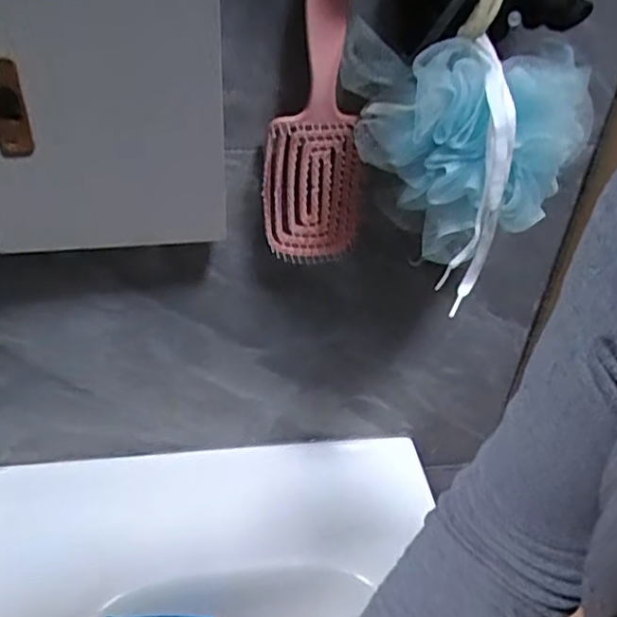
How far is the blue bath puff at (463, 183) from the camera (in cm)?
45.3
